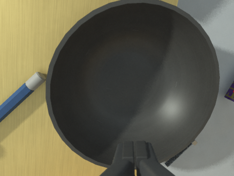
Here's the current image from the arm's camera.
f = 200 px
Input: Quick one: depth of the bowl at pixel x=132, y=80? Roughly is fine.
Output: ~19 cm.
Input: Can you tell how far the bolt at pixel x=176, y=157 is from the camera? Roughly is fine.
Output: ~23 cm.
Input: How far does the camera sit from the pencil at pixel x=6, y=108? Roughly is fine.
Output: ~18 cm.
